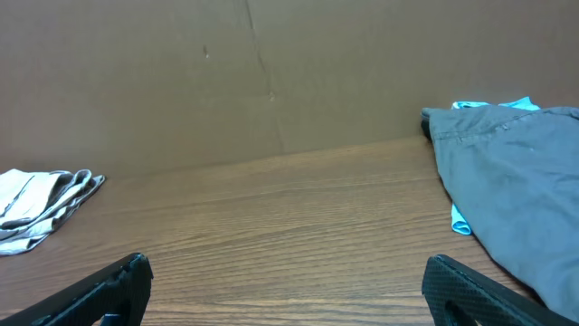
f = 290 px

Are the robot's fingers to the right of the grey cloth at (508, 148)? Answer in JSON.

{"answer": false}

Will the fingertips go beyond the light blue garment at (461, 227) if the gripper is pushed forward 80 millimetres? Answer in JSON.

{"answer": false}

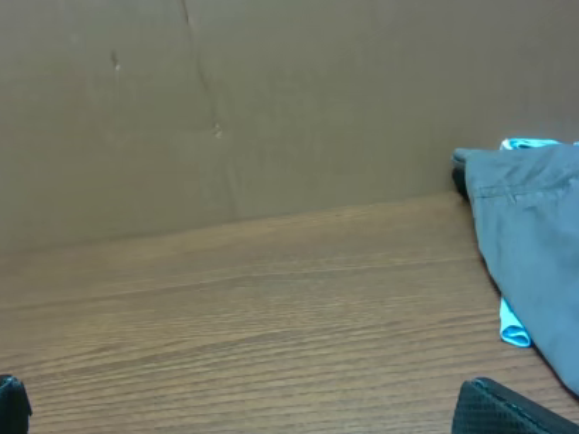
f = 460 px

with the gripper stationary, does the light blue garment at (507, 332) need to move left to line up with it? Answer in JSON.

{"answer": true}

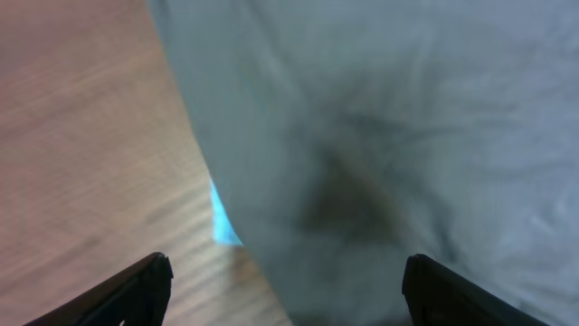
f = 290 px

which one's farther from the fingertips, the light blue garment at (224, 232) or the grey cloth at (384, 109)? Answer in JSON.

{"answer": "grey cloth"}

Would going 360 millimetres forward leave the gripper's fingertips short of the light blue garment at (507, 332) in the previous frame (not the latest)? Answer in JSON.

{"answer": false}

